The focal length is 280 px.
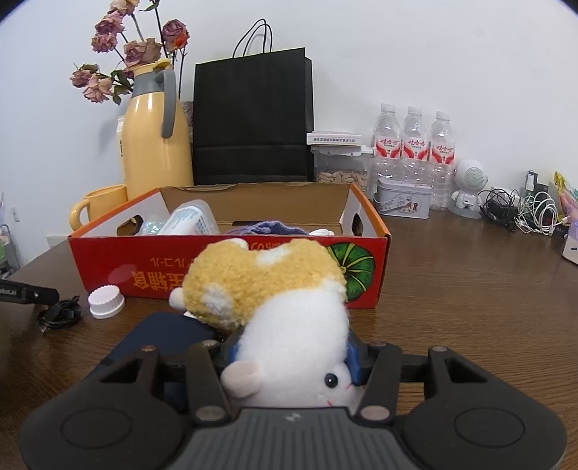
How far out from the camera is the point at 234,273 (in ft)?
0.446

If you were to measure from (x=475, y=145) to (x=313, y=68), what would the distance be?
1.394 ft

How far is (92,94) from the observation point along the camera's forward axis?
0.449 metres

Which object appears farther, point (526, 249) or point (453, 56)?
point (453, 56)

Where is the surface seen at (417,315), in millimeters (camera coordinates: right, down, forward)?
(119, 72, 231)

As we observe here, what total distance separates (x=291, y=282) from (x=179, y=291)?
0.080 meters

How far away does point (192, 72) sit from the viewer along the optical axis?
24.42 inches

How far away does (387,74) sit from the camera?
54.2cm

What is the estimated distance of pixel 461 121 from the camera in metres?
0.536

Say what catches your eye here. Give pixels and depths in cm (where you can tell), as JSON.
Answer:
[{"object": "black cable", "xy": [60, 313]}, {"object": "tin", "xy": [402, 198], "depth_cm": 50.2}, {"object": "yellow-and-white plush hamster", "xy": [289, 306], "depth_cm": 11.3}, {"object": "red cardboard box", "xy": [161, 249], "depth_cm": 23.2}]

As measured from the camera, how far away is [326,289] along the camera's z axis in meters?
0.126

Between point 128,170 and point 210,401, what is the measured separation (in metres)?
0.528

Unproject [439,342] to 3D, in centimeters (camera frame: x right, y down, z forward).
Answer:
(12.5, 8.6, 19.5)

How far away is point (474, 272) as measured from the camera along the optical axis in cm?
30.4

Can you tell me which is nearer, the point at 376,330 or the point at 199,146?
the point at 376,330

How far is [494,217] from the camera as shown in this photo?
52.1 cm

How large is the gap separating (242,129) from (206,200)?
0.194 metres
